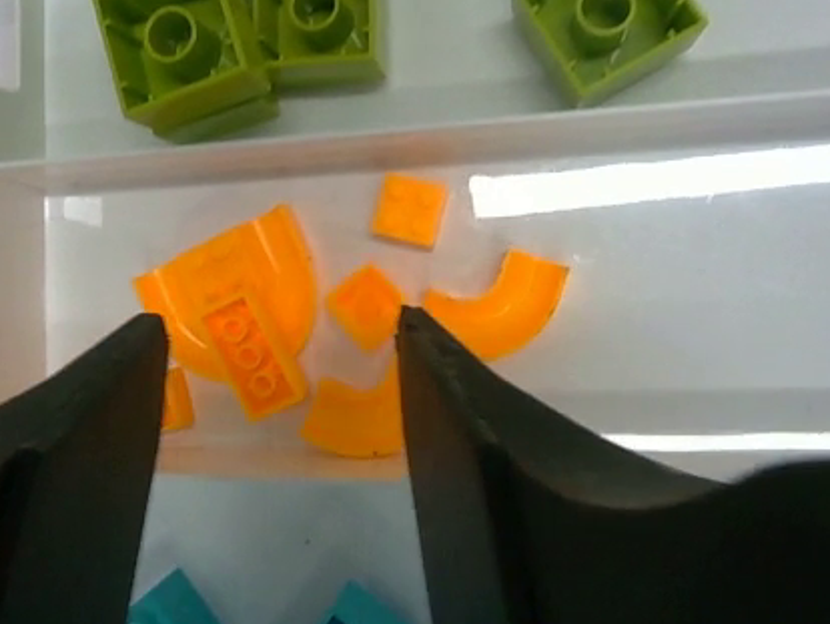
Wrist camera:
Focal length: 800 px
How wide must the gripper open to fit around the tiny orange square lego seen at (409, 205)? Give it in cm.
1.7 centimetres
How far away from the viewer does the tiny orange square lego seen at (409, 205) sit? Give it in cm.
20.2 centimetres
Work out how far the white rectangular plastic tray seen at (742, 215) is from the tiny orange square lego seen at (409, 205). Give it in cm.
8.0 centimetres
